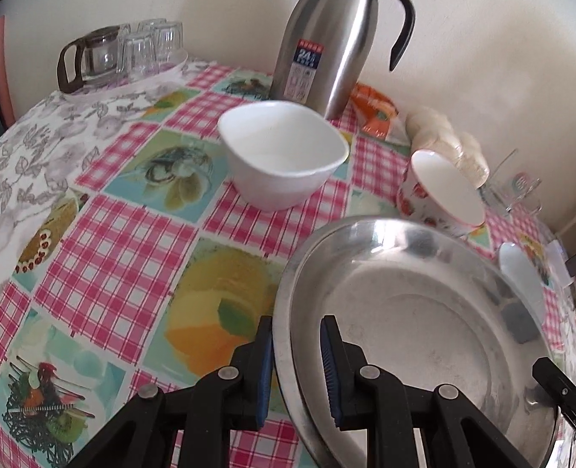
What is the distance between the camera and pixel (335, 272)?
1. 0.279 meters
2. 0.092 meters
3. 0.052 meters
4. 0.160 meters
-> 4. 0.160 meters
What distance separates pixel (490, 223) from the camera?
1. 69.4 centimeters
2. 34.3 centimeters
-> 2. 34.3 centimeters
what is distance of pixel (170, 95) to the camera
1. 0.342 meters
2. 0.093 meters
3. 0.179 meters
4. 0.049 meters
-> 1. 0.342 meters
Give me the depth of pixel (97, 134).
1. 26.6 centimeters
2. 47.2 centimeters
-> 1. 26.6 centimeters
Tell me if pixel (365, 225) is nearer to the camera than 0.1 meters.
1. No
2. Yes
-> 1. No
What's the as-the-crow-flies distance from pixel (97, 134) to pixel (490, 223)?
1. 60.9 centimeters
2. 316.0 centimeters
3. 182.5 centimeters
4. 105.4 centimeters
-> 1. 60.9 centimeters
